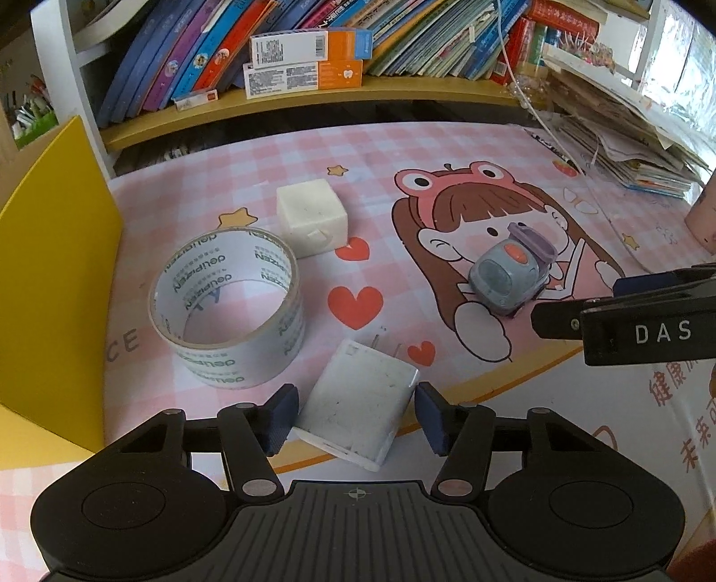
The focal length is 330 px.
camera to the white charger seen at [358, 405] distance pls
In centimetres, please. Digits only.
14.2
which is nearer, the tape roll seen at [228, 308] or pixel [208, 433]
pixel [208, 433]
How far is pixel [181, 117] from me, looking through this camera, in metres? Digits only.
0.305
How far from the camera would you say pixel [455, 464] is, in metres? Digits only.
0.068
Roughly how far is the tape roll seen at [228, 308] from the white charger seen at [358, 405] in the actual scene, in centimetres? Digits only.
11.0
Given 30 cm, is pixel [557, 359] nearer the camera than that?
Yes.
